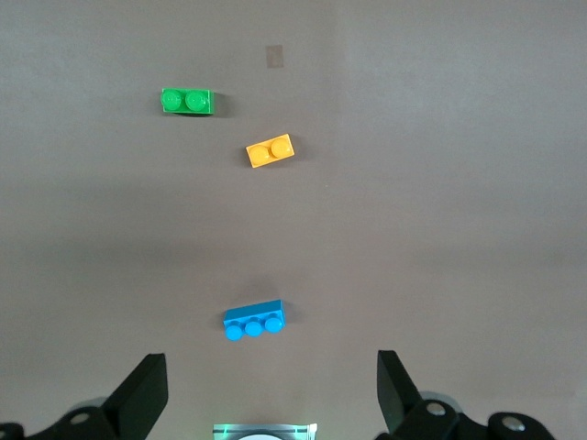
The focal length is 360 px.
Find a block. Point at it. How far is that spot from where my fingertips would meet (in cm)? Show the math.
Where the fingertips would meet: pixel (274, 358), depth ≈ 16.4 cm
Block: pixel (253, 320), depth ≈ 55.7 cm
Ahead = object depth - fingertip depth = 55.7 - 16.4 = 39.3 cm
Right of the fingertips ≈ -5.7 cm
Down from the fingertips ≈ 8.9 cm
Straight-line distance = √(ahead² + right² + down²) = √(39.3² + (-5.7)² + 8.9²) = 40.7 cm
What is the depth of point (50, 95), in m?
0.496
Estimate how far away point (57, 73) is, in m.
0.489
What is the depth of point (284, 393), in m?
0.655
